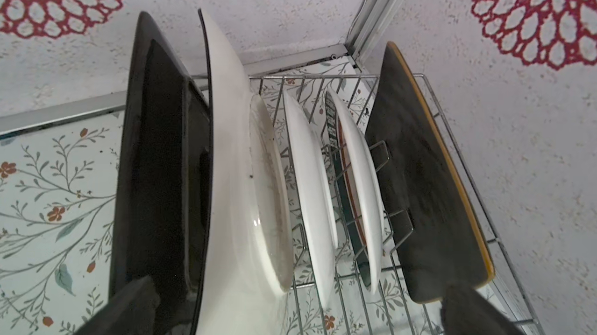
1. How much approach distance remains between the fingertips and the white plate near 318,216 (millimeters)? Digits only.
121
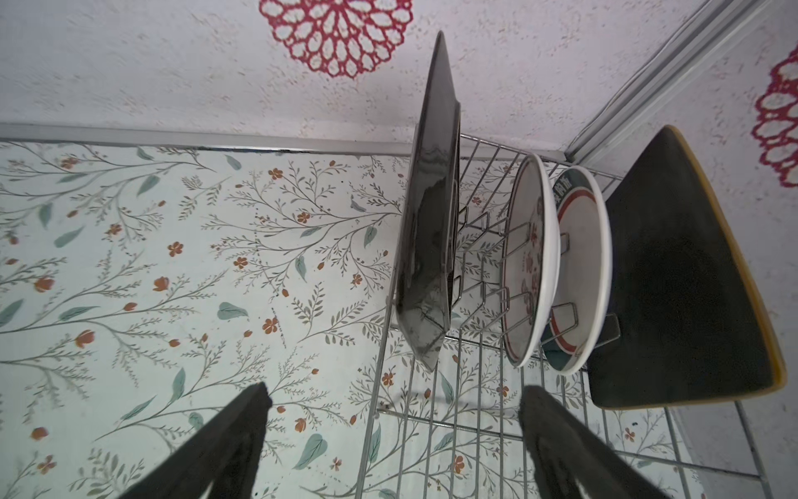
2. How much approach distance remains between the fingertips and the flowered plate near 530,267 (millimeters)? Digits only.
203
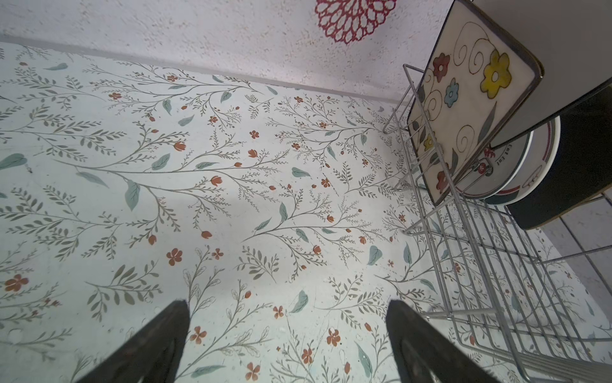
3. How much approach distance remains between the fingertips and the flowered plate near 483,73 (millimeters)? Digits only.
228
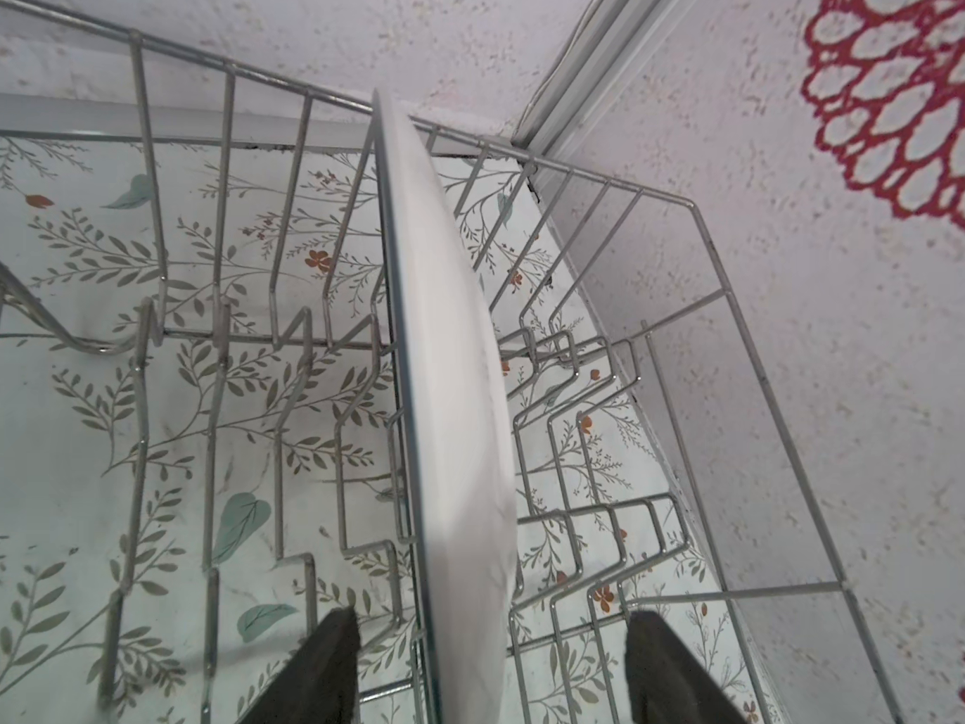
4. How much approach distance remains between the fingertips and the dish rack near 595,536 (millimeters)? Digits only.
166
